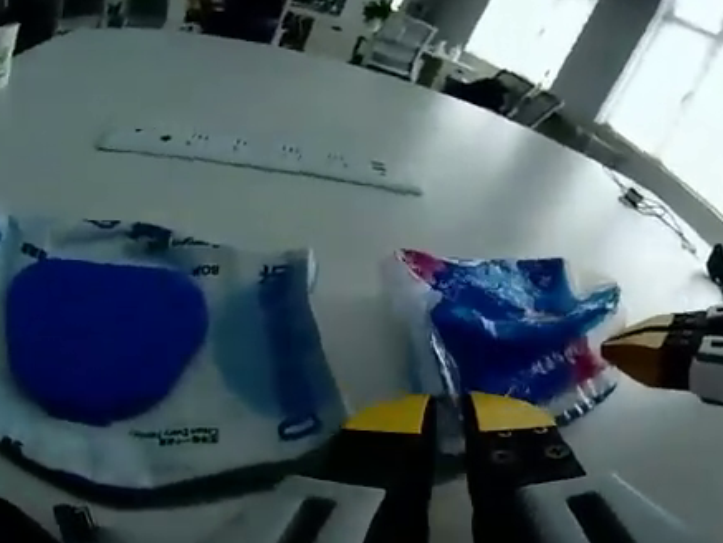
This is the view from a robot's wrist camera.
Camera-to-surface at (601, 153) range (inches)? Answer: The surface at (601, 153) lies at roughly 67.0in from the camera.
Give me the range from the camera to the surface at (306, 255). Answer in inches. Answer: The depth of the surface at (306, 255) is 6.7in.
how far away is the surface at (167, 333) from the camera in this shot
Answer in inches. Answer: Seen from the camera, the surface at (167, 333) lies at a depth of 4.9in.
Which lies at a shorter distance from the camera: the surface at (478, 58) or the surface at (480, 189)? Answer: Between the surface at (478, 58) and the surface at (480, 189), the lens is nearest to the surface at (480, 189).
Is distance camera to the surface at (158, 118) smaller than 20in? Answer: Yes
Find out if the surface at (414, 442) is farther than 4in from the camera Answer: No
